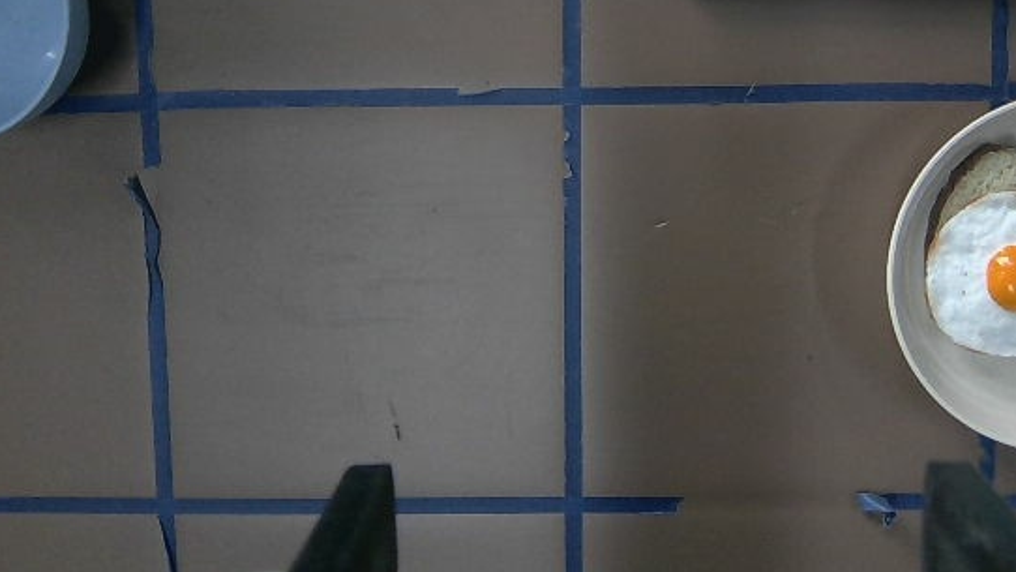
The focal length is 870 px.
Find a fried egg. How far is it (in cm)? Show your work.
Location: (1011, 265)
Edge pixels: (1012, 192), (1012, 355)
Apparent size = 355 - 192 = 163 px
Real size ≈ 9.0 cm
Depth = focal length · real size / apparent size = 870 · 9.0 / 163 = 48.0 cm
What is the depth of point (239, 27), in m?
0.496
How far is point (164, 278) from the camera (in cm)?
50.7
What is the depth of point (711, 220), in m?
0.501
